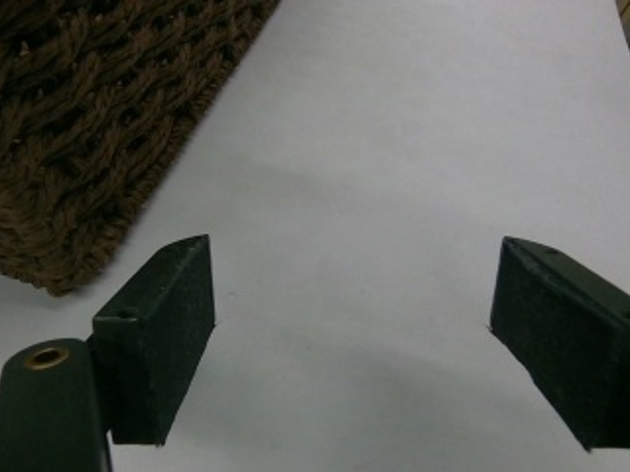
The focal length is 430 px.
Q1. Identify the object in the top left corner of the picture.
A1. A brown woven item, likely a basket.

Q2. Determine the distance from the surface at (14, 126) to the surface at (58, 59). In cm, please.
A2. Going straight from the surface at (14, 126) to the surface at (58, 59) covers 1.8cm.

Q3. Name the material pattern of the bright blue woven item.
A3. It's brown, not blue; an open weave.

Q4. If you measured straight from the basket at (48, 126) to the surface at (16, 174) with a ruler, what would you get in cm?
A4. The surface at (16, 174) lies at a distance from the basket at (48, 126) of about 1.5cm.

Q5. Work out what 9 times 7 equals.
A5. 9 times 7 equals 63.

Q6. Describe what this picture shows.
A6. A gripper's two dark fingers are open above a plain pale surface, with part of a brown woven item nearby.

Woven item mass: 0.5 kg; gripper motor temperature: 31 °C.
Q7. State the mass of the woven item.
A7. The woven item's mass is 0.5 kg.

